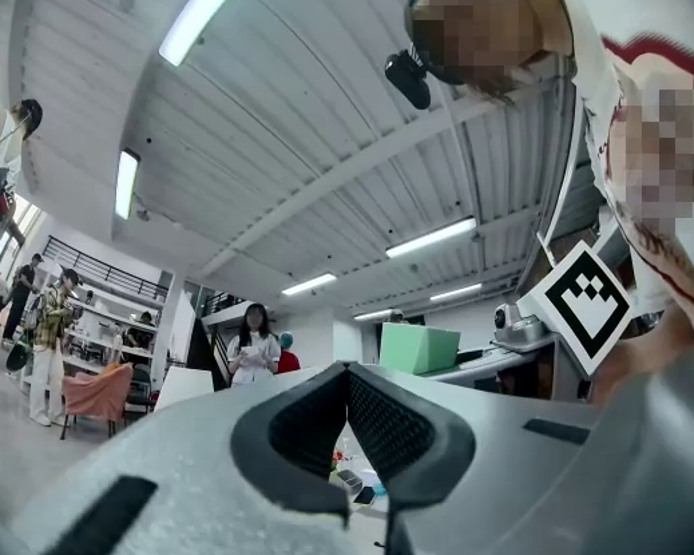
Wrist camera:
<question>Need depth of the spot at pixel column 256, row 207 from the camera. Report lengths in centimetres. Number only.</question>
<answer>248.7</answer>
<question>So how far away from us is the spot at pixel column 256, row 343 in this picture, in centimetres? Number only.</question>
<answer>170.2</answer>
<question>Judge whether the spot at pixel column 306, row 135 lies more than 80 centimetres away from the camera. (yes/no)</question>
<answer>Yes</answer>
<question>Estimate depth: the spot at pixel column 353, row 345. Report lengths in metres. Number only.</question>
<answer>5.793</answer>
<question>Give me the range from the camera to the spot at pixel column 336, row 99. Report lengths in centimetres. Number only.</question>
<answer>138.4</answer>
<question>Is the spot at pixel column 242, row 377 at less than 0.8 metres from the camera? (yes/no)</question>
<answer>No</answer>
